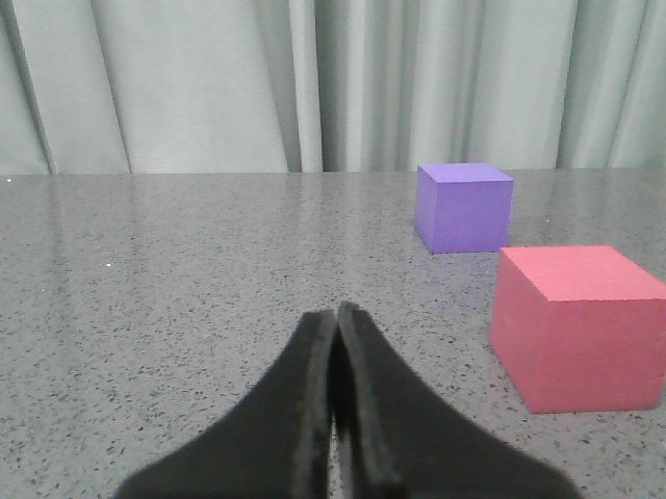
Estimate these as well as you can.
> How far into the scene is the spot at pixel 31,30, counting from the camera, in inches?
22.7 in.
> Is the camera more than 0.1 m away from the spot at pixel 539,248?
Yes.
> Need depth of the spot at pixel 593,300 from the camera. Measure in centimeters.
21.8 cm.
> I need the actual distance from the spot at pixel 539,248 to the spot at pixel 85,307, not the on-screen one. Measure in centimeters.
27.8 cm.
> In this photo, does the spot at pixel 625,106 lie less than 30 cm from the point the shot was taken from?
No.
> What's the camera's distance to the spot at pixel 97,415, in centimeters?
23.7 cm.
